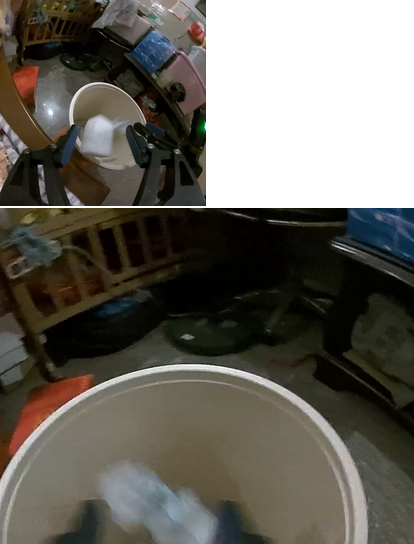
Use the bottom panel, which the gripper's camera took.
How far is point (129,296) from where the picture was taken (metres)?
The camera is 1.076 m from point (129,296).

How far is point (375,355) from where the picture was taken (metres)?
The camera is 0.721 m from point (375,355).

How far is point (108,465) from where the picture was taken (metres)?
The camera is 0.281 m from point (108,465).

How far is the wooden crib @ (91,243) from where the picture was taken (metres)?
The camera is 0.887 m from the wooden crib @ (91,243).

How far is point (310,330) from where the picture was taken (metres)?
The camera is 1.141 m from point (310,330).

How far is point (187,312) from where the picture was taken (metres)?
The camera is 1.192 m from point (187,312).

